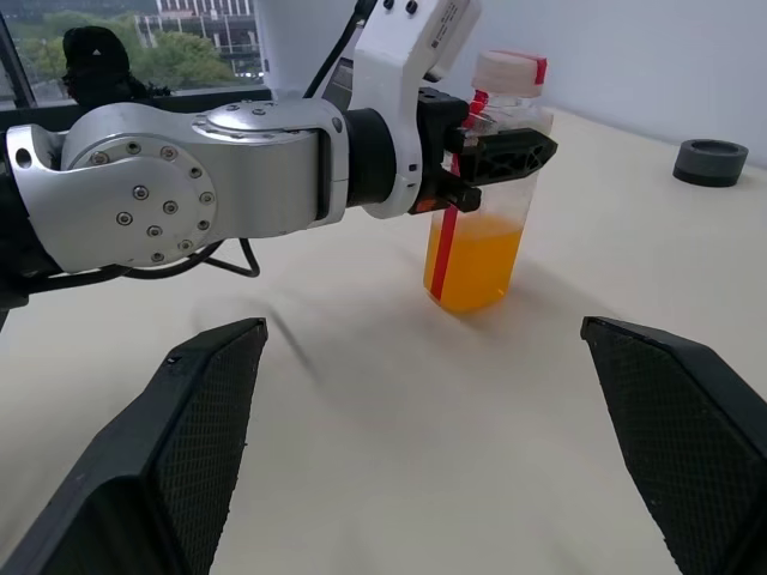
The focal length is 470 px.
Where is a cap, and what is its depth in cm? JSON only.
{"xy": [505, 72], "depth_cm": 24.7}
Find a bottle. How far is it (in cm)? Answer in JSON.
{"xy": [472, 246], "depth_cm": 29.8}
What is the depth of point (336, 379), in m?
0.286
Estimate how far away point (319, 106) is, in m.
0.217
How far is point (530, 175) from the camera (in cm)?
27.9
